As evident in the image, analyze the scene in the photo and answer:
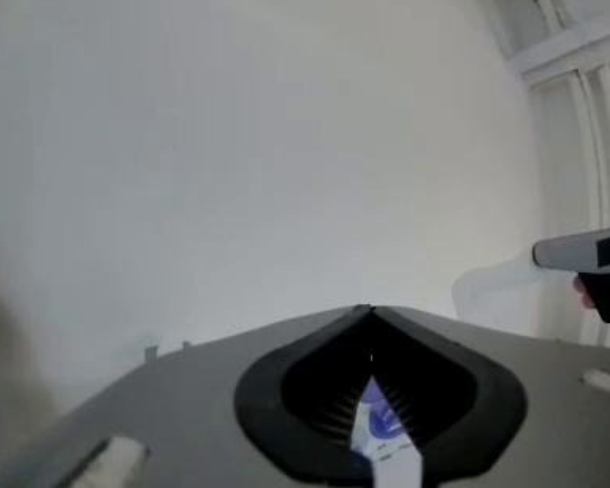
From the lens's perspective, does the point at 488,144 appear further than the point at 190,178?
Yes

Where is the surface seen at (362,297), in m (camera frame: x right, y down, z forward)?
(0.167, 0.164, 0.715)

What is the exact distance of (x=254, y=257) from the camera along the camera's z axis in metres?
0.624

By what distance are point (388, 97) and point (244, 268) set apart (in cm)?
69.3

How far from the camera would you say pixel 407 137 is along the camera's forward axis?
69.6cm

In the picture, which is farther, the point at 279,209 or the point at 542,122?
the point at 542,122

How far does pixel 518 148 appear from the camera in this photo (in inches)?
34.55

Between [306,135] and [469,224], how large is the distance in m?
0.724

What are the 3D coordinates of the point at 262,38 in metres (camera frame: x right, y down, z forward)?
(-0.159, -0.577, 0.546)

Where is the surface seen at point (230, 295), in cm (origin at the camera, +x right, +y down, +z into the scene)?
(-18.7, 13.1, 62.0)

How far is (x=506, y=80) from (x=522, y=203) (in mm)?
745

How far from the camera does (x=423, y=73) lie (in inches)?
26.95

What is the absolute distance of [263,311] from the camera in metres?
0.646

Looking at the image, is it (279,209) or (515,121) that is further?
(515,121)

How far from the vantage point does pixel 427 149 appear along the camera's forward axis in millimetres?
719

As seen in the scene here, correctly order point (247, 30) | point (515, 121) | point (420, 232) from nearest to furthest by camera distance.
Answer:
point (247, 30), point (420, 232), point (515, 121)

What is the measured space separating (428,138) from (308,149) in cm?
46.0

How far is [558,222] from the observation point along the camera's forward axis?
1.013m

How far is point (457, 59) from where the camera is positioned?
0.720 meters

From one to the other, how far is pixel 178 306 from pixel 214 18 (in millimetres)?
783

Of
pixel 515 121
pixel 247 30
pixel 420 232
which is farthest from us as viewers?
pixel 515 121

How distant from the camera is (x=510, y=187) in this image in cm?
87.2

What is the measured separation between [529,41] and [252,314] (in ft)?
7.423
